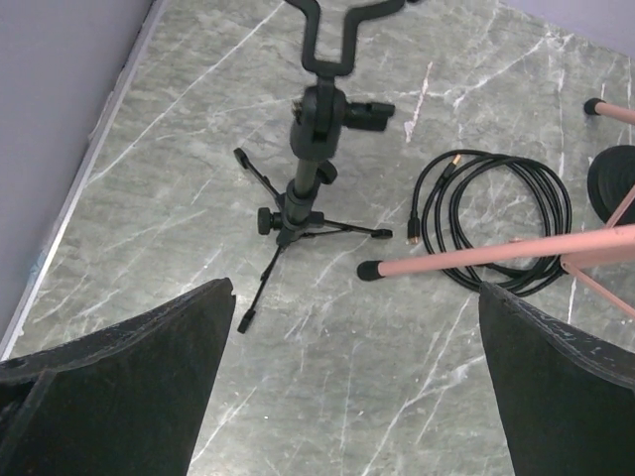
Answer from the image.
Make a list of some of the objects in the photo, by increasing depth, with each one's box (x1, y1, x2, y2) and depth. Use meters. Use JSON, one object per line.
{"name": "black tripod", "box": [234, 0, 406, 333], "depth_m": 0.159}
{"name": "coiled black cable", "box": [408, 150, 572, 297], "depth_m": 0.477}

